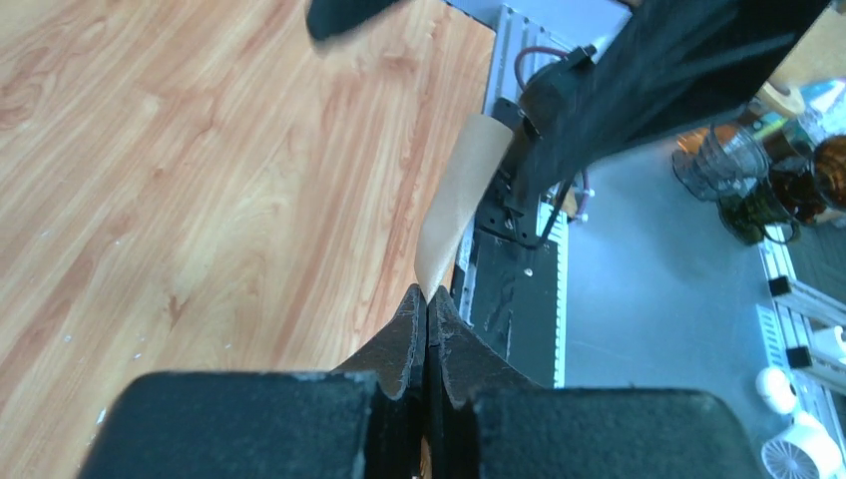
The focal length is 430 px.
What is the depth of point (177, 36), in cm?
39.0
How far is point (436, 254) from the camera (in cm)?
13.4
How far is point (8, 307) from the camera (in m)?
0.261
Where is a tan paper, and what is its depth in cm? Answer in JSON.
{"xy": [483, 140], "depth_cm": 13.5}
